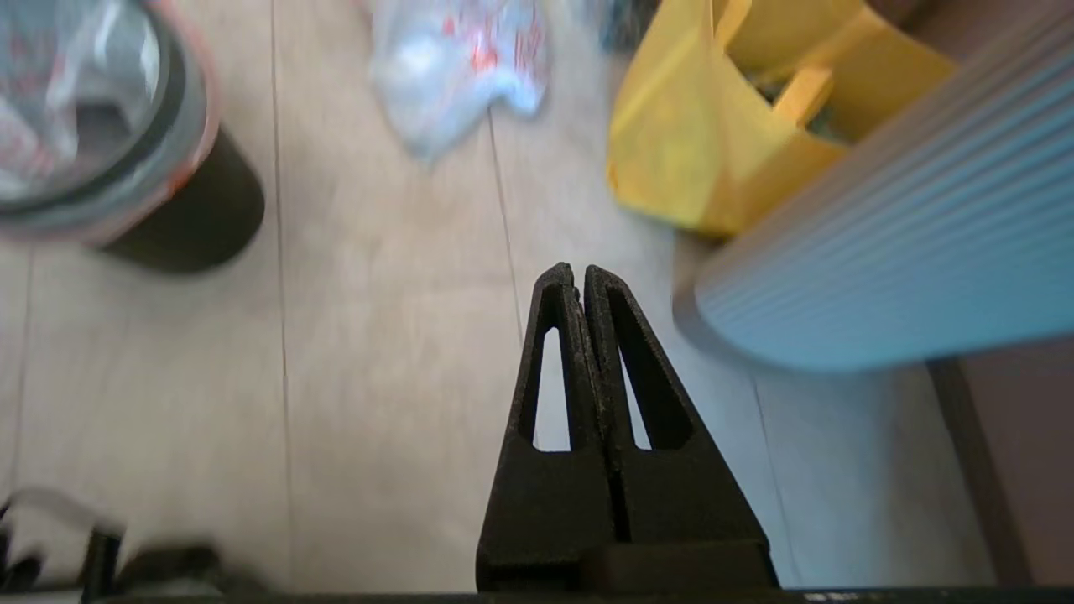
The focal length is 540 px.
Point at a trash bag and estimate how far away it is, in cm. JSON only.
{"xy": [460, 49], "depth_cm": 69.9}
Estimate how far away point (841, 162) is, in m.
0.40
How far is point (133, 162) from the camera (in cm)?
45.4
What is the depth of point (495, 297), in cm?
72.6
